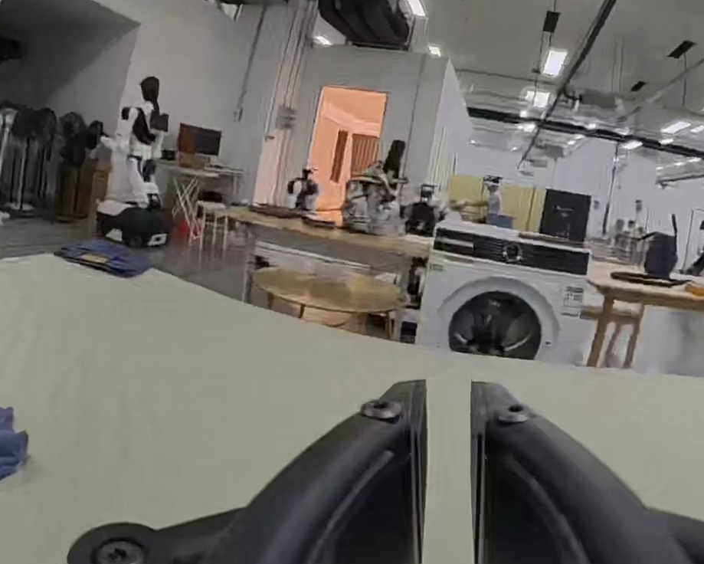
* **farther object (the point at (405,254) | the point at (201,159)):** The point at (201,159).
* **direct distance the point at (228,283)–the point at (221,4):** 16.5 ft.
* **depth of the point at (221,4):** 19.1 ft.
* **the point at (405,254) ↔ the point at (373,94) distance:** 18.2 ft.
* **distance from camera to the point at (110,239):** 12.3 ft.
